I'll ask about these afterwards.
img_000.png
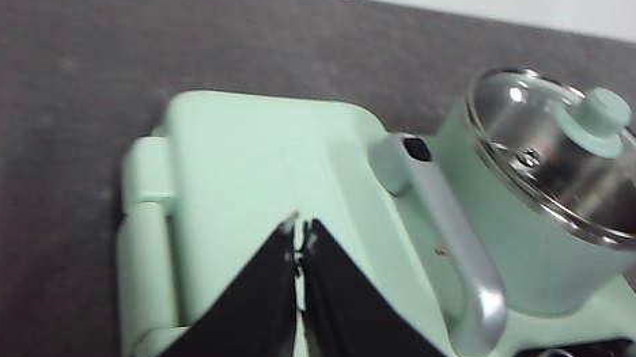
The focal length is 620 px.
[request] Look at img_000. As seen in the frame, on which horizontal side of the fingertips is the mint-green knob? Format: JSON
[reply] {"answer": "right"}
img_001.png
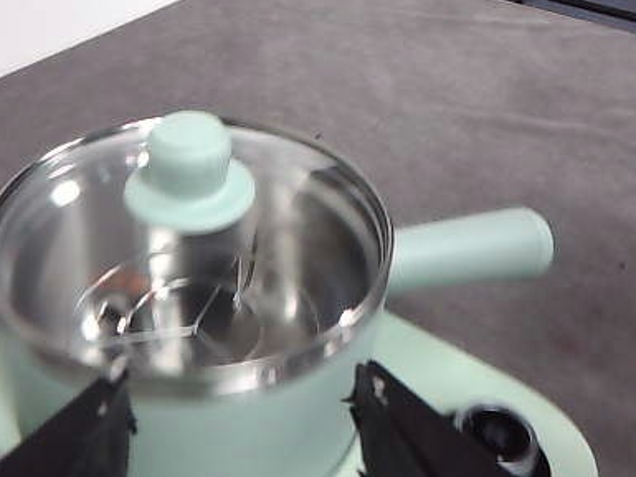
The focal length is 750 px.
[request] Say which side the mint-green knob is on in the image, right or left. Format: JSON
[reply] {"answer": "left"}
